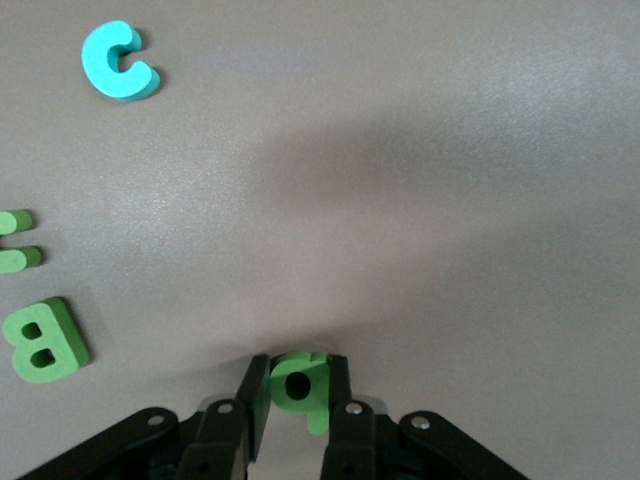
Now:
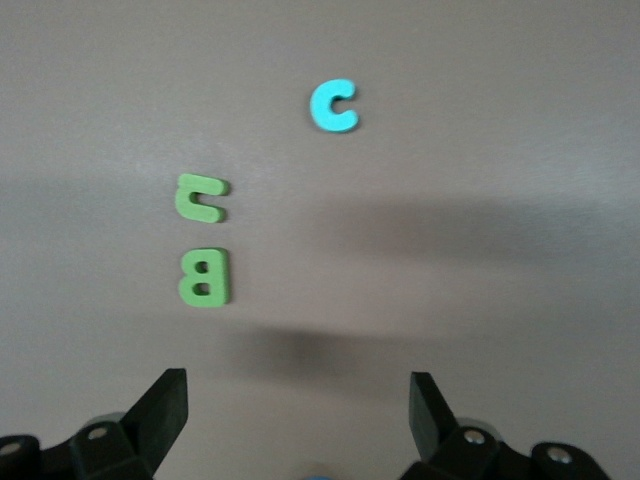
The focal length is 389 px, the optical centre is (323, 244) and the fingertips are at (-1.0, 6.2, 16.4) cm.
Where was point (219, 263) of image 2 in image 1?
[52, 318]
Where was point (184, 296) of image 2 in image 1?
[24, 374]
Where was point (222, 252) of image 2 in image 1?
[52, 303]
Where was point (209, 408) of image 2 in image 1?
out of view
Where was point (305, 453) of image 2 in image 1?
out of view
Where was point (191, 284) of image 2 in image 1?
[27, 356]
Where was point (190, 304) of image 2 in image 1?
[36, 382]
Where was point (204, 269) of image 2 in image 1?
[36, 332]
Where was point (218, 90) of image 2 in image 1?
out of view
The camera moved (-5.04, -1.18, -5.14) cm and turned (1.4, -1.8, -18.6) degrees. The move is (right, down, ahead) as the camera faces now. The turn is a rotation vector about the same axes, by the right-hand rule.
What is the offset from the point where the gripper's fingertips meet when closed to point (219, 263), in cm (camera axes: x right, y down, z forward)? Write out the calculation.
In image 1: (52, 318)
Lens distortion: small
Without the rotation = (52, 318) rotated by (-1.4, 1.8, 18.6) degrees = (58, 239)
Parallax in x = 58 − 219 = -161 px
Pixels from centre = 58 − 323 = -265 px
Depth = (focal length × move right − pixels from centre × move ahead) / parallax = (389 × (-5.04) − (-265) × (-5.14)) / (-161) = (-1960.56 − 1362.1) / (-161) = -3322.66 / (-161) = 20.6 cm
Right of the camera = (x − centre x) × depth / focal length = (219 − 323) × 20.6 / 389 = -5.5 cm
Down from the camera = (y − centre y) × depth / focal length = (263 − 244) × 20.6 / 389 = 1.0 cm
Offset = (right, down, depth) − fingertips = (-5.5, 1.0, 20.6) − (-1.0, 6.2, 16.4) = (-4.5, -5.2, 4.2) cm
Is that point where the fingertips would close? no
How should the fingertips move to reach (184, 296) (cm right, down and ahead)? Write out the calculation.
In image 1: (24, 374)
Lens distortion: small
Without the rotation = (24, 374) rotated by (-1.4, 1.8, 18.6) degrees = (15, 282)
Parallax in x = 15 − 184 = -169 px
Pixels from centre = 15 − 323 = -308 px
Depth = (focal length × move right − pixels from centre × move ahead) / parallax = (389 × (-5.04) − (-308) × (-5.14)) / (-169) = (-1960.56 − 1583.12) / (-169) = -3543.68 / (-169) = 21.0 cm
Right of the camera = (x − centre x) × depth / focal length = (184 − 323) × 21.0 / 389 = -7.5 cm
Down from the camera = (y − centre y) × depth / focal length = (296 − 244) × 21.0 / 389 = 2.8 cm
Offset = (right, down, depth) − fingertips = (-7.5, 2.8, 21.0) − (-1.0, 6.2, 16.4) = (-6.5, -3.4, 4.6) cm
Is that point where the fingertips would close? no
